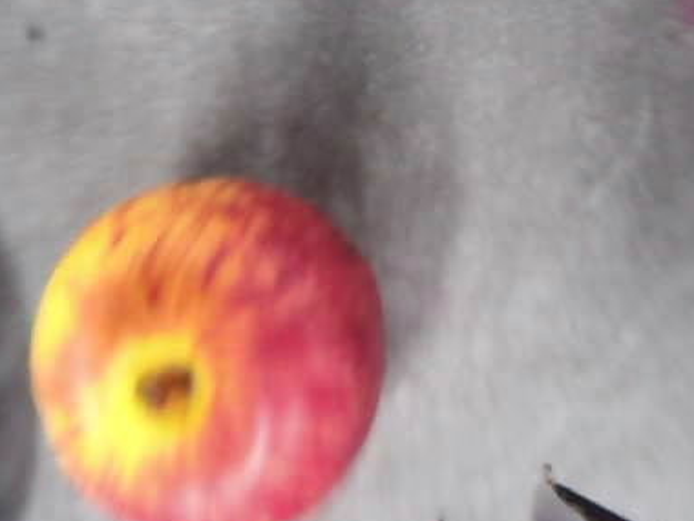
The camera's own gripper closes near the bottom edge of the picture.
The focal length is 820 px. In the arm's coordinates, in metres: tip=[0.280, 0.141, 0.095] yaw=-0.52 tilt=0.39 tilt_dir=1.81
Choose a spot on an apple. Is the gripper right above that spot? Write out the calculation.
Apple: at (205, 351)
Going straight down, the gripper lands at: (286, 472)
Gap right in the image ≈ -0.015 m
Gap up in the image ≈ 0.022 m
Image right, in the arm's axes = (cos(yaw), sin(yaw)) = (cos(-0.52), sin(-0.52)) = (0.868, -0.497)
Image up, in the arm's axes = (-sin(yaw), cos(yaw)) = (0.497, 0.868)
Move = gap right * image right + gap up * image up = -0.015 * (0.868, -0.497) + 0.022 * (0.497, 0.868) = (-0.002, 0.027) m
Target = tip + move = (0.280, 0.141) + (-0.002, 0.027) = (0.278, 0.168) m
Length of the move = sqrt((-0.002)^2 + 0.027^2) = 0.027 m
Lined up (within 0.02 m)? 0.027 >= 0.02, so no
